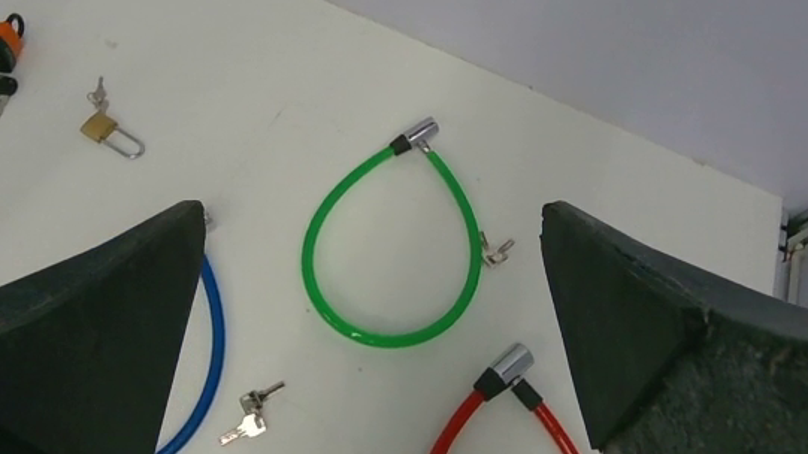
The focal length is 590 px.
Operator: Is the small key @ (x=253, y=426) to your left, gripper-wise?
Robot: Yes
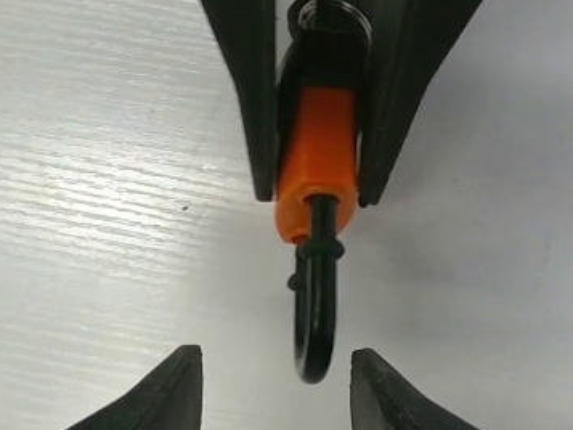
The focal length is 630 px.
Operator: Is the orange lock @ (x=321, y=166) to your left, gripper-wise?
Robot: No
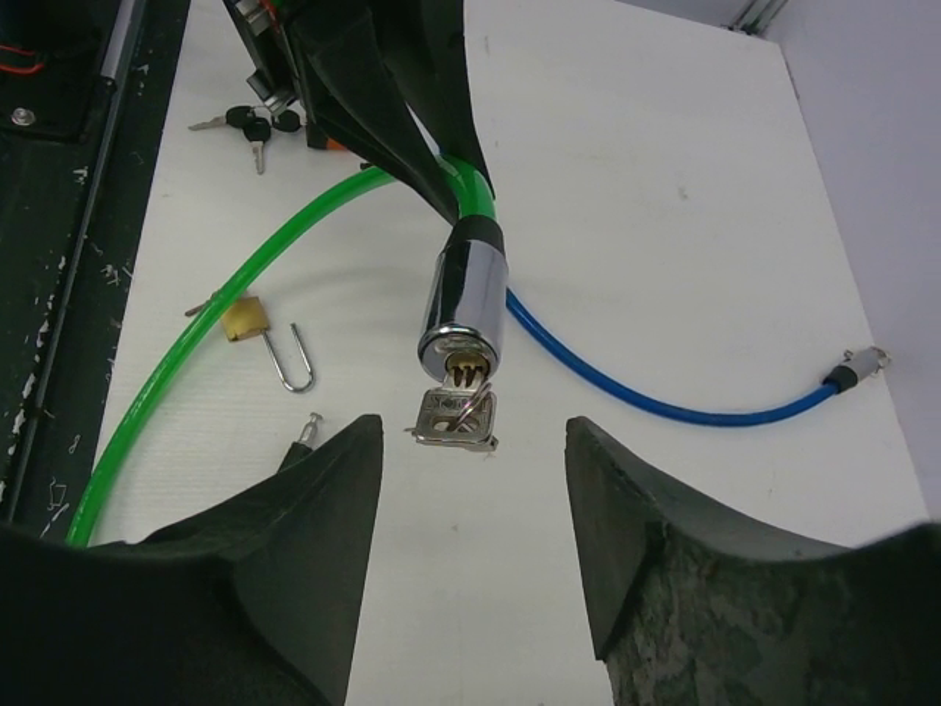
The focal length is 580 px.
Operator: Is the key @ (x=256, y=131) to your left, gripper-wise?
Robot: Yes
